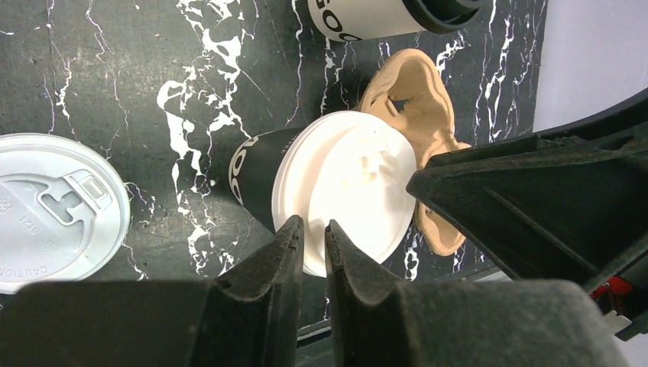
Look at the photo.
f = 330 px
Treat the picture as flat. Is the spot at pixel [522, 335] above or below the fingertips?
Below.
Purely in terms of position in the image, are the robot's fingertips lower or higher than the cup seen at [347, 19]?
Lower.
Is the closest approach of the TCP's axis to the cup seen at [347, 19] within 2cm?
No.
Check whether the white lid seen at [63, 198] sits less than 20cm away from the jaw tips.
Yes.
